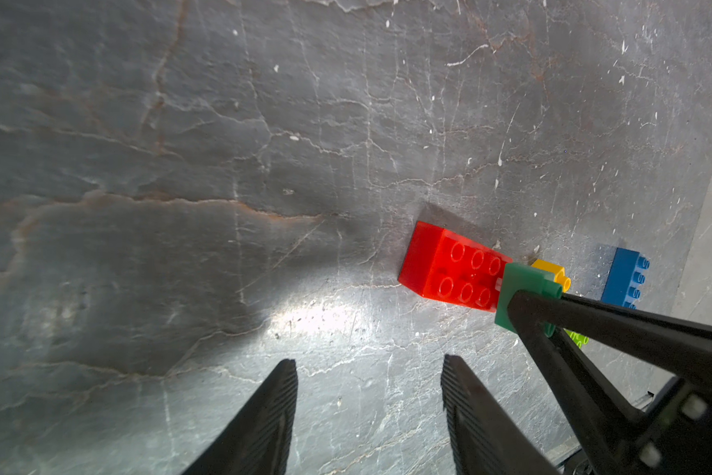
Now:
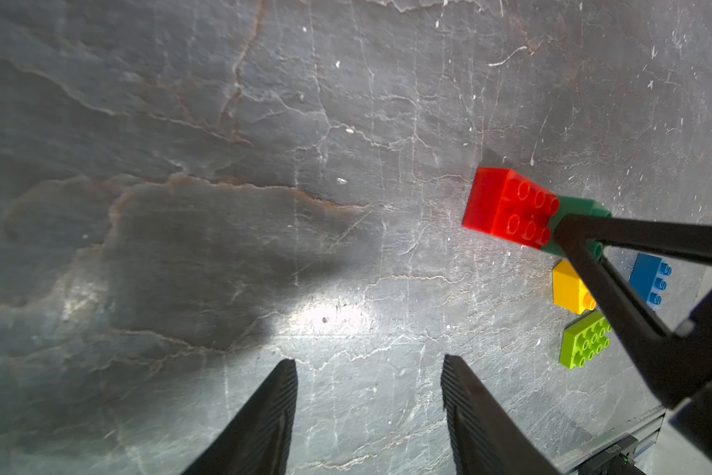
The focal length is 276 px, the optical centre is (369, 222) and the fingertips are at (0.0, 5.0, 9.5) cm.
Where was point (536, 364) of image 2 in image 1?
[514, 364]
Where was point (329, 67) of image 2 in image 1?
[267, 71]
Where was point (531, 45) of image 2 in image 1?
[493, 43]
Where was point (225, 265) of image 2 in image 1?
[157, 286]
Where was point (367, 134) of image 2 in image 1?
[314, 140]
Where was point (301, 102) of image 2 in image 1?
[235, 110]
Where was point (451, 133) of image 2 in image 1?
[409, 136]
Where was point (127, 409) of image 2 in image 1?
[49, 446]
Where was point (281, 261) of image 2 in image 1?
[223, 278]
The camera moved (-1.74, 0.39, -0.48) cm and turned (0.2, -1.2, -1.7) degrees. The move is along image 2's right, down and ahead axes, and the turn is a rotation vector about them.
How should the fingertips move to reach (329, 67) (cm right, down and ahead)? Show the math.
Match in image 1: (267, 71)
Lens distortion: small
Without the rotation = (267, 71) rotated by (-0.2, 1.2, 1.7) degrees = (278, 70)
Parallax in x = 278 − 329 = -51 px
Pixels from centre = 278 − 369 = -91 px
Depth = (focal length × move right − pixels from centre × move ahead) / parallax = (276 × (-1.74) − (-91) × (-0.48)) / (-51) = (-480.24 − 43.68) / (-51) = -523.92 / (-51) = 10.3 cm
Right of the camera ≈ -1.5 cm
Down from the camera ≈ -5.4 cm
Offset = (right, down, depth) − fingertips = (-1.5, -5.4, 10.3) − (0.0, 5.0, 9.5) = (-1.5, -10.4, 0.8) cm
Would the fingertips close on that exact spot? no
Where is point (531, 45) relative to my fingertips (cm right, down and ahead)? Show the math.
Match in image 1: (493, 43)
Lens distortion: small
Without the rotation = (493, 43) rotated by (-0.2, 1.2, 1.7) degrees = (505, 46)
Parallax in x = 505 − 531 = -26 px
Pixels from centre = 505 − 369 = 136 px
Depth = (focal length × move right − pixels from centre × move ahead) / parallax = (276 × (-1.74) − 136 × (-0.48)) / (-26) = (-480.24 − (-65.28)) / (-26) = -414.96 / (-26) = 16.0 cm
Right of the camera ≈ 9.4 cm
Down from the camera ≈ -9.6 cm
Offset = (right, down, depth) − fingertips = (9.4, -9.6, 16.0) − (0.0, 5.0, 9.5) = (9.4, -14.6, 6.5) cm
Would the fingertips close on that exact spot? no
